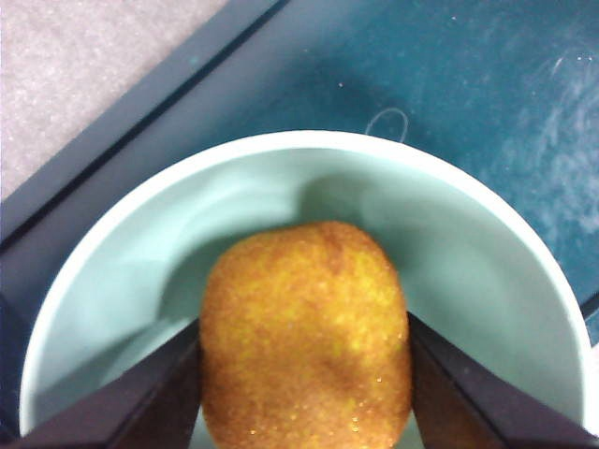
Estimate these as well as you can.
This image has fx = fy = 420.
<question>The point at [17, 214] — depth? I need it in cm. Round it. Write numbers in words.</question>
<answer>Fifteen centimetres</answer>
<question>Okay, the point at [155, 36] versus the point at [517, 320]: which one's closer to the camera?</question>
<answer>The point at [517, 320]</answer>
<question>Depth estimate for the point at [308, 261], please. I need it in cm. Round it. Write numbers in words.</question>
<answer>Ten centimetres</answer>
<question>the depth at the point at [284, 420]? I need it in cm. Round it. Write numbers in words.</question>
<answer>Nine centimetres</answer>
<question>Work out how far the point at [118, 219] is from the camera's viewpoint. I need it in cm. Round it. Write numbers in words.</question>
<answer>Nine centimetres</answer>
